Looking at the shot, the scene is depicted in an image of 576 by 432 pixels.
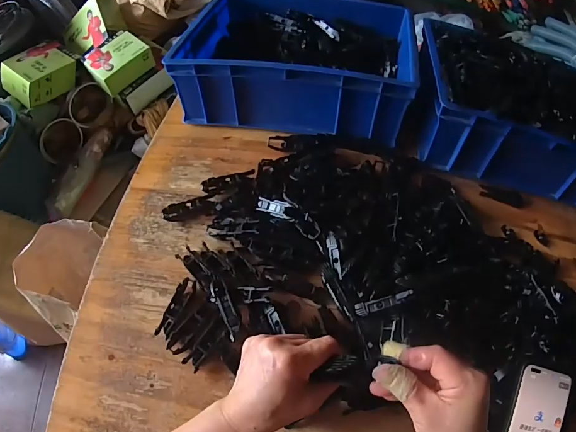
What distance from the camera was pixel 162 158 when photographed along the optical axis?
548 millimetres

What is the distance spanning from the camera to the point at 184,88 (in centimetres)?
52.8

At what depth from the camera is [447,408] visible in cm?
23.2

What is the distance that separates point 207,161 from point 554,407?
1.775 feet

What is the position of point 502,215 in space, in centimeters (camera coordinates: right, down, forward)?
(30.2, -1.3, 49.1)

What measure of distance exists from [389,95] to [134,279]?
392 mm

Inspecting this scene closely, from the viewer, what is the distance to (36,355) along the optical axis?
112.3cm

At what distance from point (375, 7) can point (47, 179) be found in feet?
3.48

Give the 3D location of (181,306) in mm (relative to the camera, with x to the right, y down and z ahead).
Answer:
(-119, 96, 408)

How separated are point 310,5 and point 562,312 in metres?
0.61

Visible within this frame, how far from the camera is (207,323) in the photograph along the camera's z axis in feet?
1.29

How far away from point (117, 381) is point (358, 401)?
0.26 metres

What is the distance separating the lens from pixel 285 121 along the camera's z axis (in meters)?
0.56

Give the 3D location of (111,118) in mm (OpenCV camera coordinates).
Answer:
(-651, -389, 1310)

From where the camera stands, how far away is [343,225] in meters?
0.44

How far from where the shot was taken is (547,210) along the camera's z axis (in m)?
0.50

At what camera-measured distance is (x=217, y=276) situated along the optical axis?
41.7 centimetres
